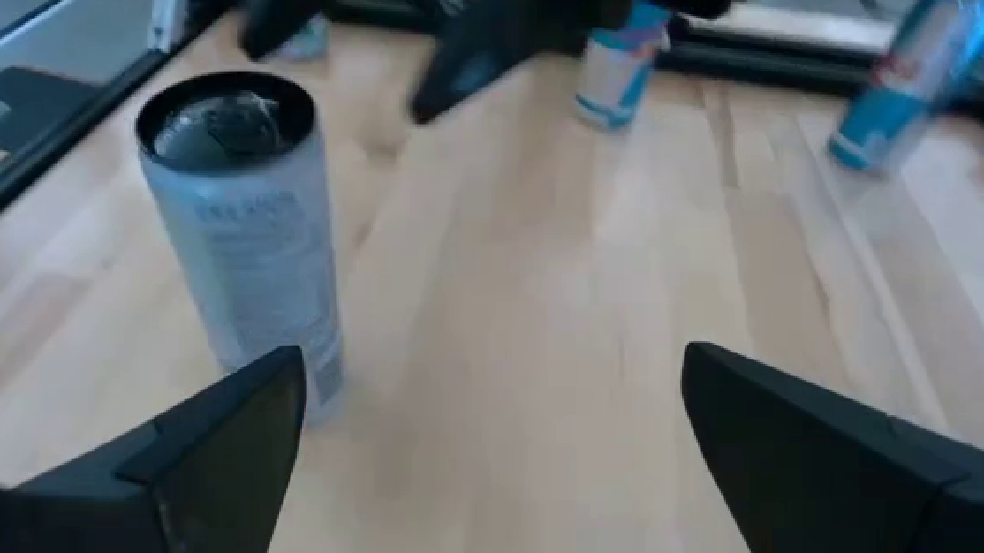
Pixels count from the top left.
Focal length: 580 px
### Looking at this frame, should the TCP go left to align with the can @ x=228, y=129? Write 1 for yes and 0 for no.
1

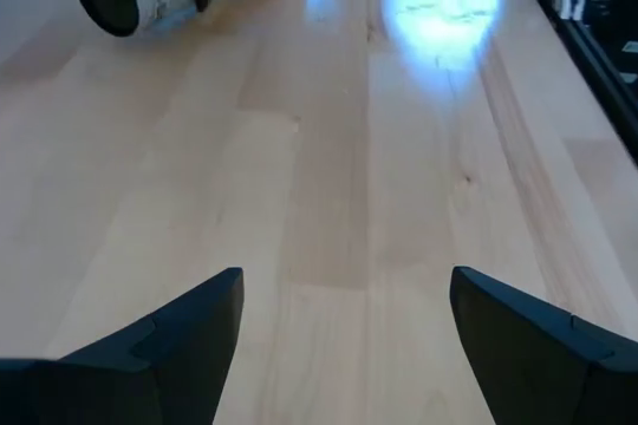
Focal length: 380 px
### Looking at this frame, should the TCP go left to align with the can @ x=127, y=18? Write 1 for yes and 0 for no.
1

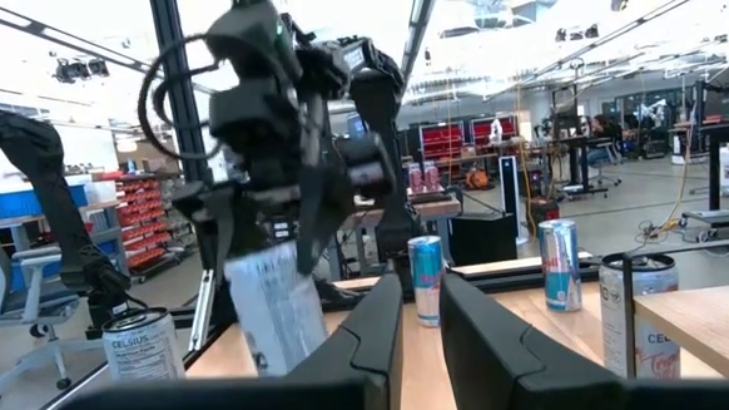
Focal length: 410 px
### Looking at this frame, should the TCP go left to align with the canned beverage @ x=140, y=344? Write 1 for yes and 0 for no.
1

